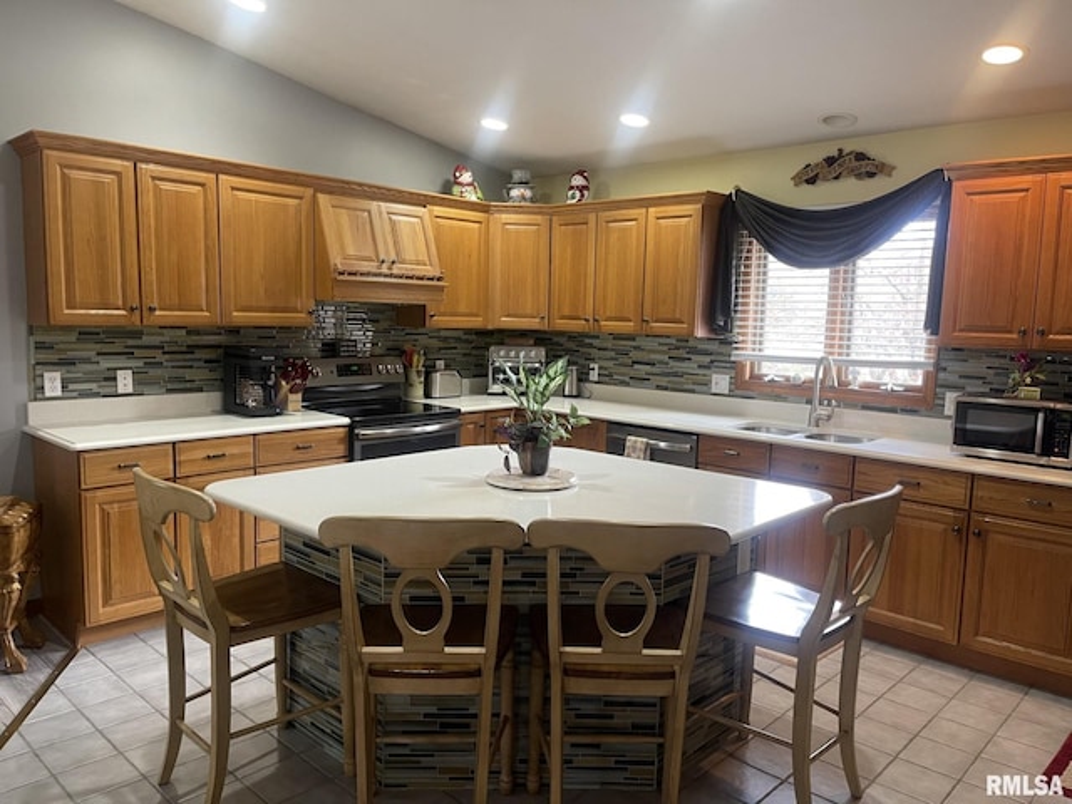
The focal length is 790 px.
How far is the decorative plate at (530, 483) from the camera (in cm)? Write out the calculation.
Endpoints: (485, 481), (576, 479)
Actual span ≈ 29.9 cm
Span in the image = √((576 − 485)² + (481 − 479)²) = 91 px
Distance = focal length × actual span / span in the image = 790 × 29.9 / 91 = 259.6 cm
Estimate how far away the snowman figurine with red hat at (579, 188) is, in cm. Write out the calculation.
Endpoints: (578, 170), (578, 203)
Actual span ≈ 21.2 cm
Span in the image = 203 − 170 = 33 px
Distance = focal length × actual span / span in the image = 790 × 21.2 / 33 = 507.5 cm
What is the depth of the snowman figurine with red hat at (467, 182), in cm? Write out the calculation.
Endpoints: (465, 165), (465, 199)
Actual span ≈ 21.2 cm
Span in the image = 199 − 165 = 34 px
Distance = focal length × actual span / span in the image = 790 × 21.2 / 34 = 492.6 cm
